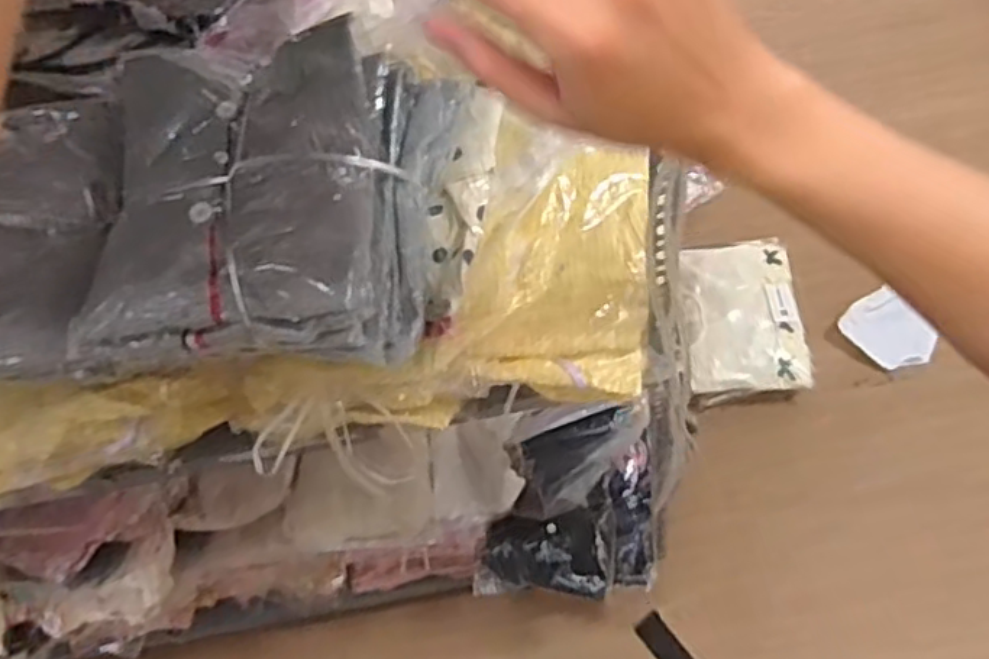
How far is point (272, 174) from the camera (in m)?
0.642
